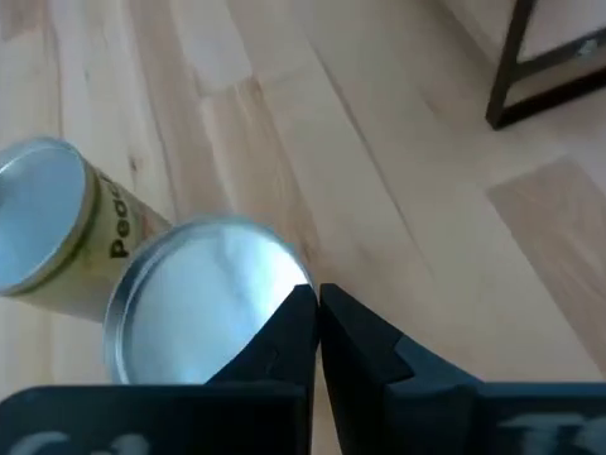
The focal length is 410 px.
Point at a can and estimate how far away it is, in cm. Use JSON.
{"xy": [48, 226], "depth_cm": 15.3}
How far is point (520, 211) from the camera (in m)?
0.200
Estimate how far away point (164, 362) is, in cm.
12.1
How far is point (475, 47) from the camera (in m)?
0.244
